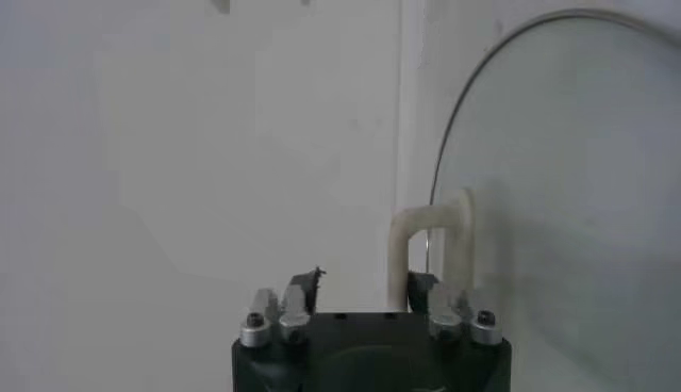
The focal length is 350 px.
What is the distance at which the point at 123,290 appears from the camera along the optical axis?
523 mm

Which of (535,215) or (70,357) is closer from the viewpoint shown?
(535,215)

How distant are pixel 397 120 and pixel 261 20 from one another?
0.799 ft

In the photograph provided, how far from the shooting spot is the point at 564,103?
0.160 m

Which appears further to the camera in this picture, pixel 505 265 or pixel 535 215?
pixel 505 265

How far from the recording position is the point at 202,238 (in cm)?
52.6

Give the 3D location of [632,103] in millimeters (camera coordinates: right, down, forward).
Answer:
(104, -33, 124)

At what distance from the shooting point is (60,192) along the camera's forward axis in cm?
49.6

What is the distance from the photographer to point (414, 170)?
0.436 m

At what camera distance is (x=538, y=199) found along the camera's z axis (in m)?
0.179

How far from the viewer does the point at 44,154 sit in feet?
1.600

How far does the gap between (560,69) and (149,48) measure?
1.691 feet

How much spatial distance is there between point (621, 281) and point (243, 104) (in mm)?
484

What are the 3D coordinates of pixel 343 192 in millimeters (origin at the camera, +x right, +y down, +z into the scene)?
(2, -8, 539)

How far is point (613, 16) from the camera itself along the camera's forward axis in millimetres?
132

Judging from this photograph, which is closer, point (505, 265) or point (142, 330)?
point (505, 265)

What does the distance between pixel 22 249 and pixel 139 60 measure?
0.320m
